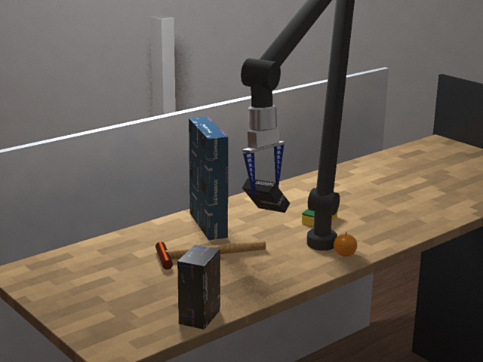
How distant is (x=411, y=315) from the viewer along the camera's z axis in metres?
3.779

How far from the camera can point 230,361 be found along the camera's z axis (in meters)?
3.182

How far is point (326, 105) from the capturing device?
213.9 cm

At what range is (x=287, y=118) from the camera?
3006 mm

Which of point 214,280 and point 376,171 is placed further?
point 376,171

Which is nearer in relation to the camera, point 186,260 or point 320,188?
point 186,260

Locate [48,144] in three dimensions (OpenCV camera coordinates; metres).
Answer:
(-0.549, -0.104, 2.415)

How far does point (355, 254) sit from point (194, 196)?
482 millimetres

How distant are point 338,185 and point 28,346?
107.0cm

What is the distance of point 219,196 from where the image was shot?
2240 mm

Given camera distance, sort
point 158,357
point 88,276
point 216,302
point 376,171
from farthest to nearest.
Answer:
1. point 376,171
2. point 88,276
3. point 216,302
4. point 158,357

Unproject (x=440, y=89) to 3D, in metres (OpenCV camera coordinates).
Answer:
(0.724, -0.334, 3.088)

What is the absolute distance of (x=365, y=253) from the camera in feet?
7.266

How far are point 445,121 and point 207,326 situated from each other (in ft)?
5.185

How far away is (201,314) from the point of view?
184.1cm

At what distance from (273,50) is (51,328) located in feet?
2.539

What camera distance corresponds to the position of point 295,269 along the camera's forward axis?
212.3 cm
